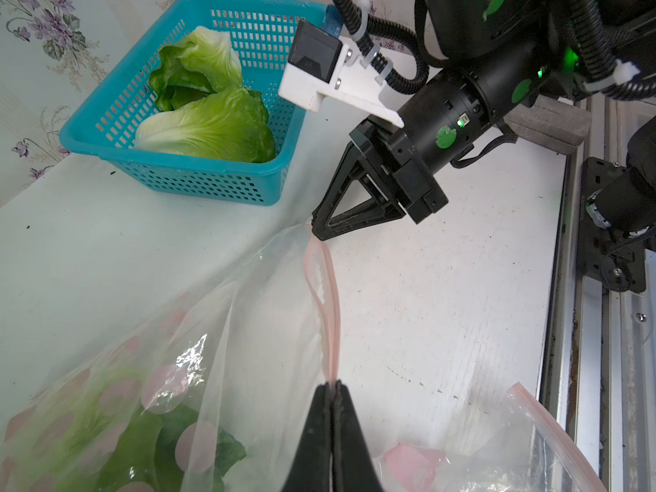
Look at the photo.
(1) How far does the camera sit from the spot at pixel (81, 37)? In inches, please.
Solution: 17.1
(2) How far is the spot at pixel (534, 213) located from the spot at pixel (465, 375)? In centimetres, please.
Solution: 24.2
